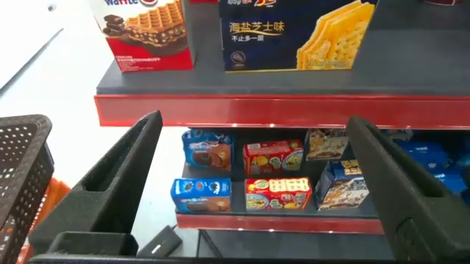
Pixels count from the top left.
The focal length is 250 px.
> longest dimension the orange box at pixel (273, 193)
I need it in centimetres.
My estimate is 14.7 centimetres.
> Find the distance between the orange box at pixel (273, 193) and the camera. I need it in centimetres.
That's 55.5 centimetres.
